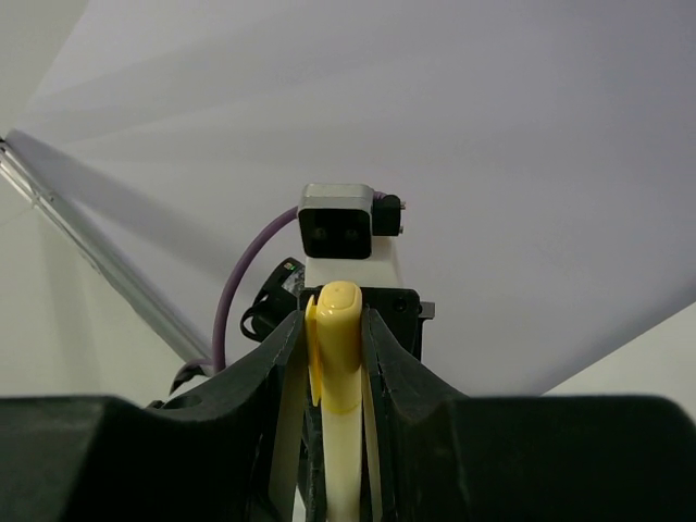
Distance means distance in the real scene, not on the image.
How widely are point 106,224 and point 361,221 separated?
67.7 cm

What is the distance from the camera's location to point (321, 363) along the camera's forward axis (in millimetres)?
140

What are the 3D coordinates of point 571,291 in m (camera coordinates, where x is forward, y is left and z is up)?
(0.613, -0.317, -0.040)

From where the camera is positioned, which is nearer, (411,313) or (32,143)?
(411,313)

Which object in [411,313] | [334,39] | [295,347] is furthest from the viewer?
[334,39]

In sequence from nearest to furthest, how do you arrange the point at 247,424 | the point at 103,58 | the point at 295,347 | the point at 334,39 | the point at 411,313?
the point at 247,424, the point at 295,347, the point at 411,313, the point at 334,39, the point at 103,58

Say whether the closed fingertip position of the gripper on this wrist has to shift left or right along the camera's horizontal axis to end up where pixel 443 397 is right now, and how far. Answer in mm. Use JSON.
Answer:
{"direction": "right", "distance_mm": 22}

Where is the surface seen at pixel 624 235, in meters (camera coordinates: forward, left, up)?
(0.573, -0.369, 0.039)

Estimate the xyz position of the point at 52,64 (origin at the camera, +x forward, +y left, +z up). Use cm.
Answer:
(69.1, 48.4, 32.5)

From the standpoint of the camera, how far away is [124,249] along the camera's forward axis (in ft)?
2.492

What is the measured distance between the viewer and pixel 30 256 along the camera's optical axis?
0.849 meters

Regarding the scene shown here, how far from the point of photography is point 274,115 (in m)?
0.629

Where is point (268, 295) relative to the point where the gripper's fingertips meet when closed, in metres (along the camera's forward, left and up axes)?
(0.171, 0.056, -0.004)

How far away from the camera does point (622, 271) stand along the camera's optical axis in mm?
587

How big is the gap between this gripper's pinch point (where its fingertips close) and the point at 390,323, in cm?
8.3

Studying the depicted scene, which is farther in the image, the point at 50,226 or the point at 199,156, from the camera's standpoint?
the point at 50,226

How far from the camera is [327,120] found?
2.013 feet

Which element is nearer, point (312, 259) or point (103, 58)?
point (312, 259)

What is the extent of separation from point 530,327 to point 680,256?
0.702 ft

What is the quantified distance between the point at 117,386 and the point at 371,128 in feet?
2.414

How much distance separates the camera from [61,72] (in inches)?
27.20

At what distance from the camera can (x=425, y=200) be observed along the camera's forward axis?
622 mm

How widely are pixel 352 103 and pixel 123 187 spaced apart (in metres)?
0.415

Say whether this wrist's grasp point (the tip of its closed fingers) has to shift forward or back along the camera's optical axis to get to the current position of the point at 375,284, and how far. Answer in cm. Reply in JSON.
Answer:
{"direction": "forward", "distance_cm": 9.7}

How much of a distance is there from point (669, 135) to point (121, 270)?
32.48 inches

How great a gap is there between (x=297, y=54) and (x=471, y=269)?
0.394m

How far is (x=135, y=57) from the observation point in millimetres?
654
